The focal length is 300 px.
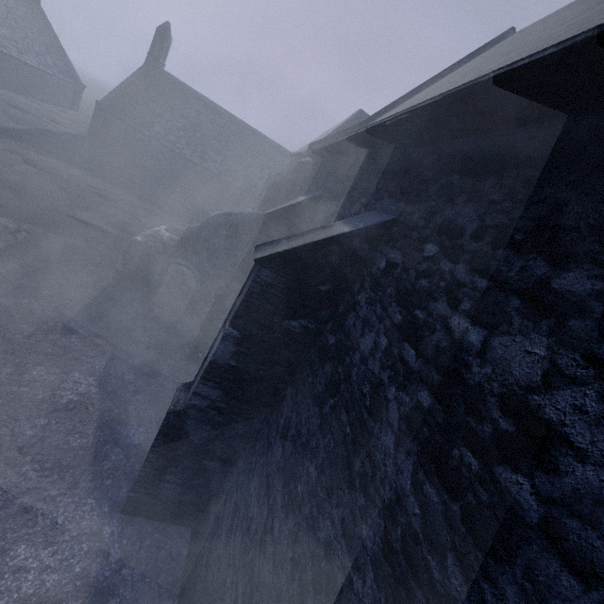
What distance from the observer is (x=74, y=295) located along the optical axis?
869cm

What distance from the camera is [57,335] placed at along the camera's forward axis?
720 centimetres

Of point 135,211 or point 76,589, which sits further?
point 135,211

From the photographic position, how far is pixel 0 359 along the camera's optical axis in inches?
236

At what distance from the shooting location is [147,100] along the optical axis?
99.7 ft

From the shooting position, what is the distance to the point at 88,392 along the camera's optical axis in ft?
20.9

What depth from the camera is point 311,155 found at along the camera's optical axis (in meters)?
10.2

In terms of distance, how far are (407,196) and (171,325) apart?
873 centimetres

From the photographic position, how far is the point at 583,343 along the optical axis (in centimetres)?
132

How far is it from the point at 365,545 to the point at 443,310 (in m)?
1.60

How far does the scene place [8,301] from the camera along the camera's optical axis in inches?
288

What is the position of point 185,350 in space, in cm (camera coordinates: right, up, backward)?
(-354, -148, -917)

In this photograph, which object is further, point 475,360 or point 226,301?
point 226,301

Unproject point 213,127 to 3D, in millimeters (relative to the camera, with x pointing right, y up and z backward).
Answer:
(-9642, 19027, -33000)

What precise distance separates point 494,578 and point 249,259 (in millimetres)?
7241

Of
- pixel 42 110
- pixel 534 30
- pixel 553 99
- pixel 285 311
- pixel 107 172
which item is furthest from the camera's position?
pixel 42 110

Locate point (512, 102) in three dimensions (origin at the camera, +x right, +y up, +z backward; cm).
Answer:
(140, 133, -201)

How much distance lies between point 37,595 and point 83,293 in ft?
23.9

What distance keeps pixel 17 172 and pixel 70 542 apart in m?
16.5

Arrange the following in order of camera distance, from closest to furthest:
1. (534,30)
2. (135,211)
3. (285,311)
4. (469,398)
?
(469,398) → (285,311) → (534,30) → (135,211)

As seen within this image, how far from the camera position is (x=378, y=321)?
2.81 metres

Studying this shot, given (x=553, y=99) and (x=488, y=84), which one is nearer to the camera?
(x=553, y=99)

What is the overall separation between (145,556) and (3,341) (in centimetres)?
527
